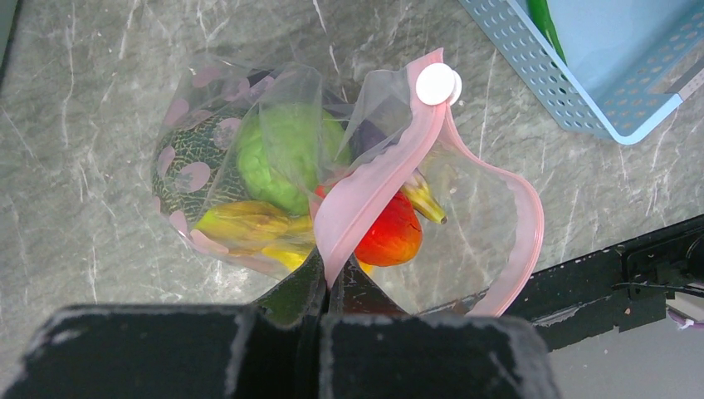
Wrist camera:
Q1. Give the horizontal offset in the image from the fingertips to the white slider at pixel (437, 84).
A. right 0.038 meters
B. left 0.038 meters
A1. A. right 0.038 meters

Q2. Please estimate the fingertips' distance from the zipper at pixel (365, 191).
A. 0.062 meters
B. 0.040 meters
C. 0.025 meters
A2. B. 0.040 meters

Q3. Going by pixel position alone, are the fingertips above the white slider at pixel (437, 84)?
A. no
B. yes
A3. A. no

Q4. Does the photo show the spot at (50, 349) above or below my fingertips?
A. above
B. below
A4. B. below

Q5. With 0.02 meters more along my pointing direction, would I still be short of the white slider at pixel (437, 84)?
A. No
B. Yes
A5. B. Yes

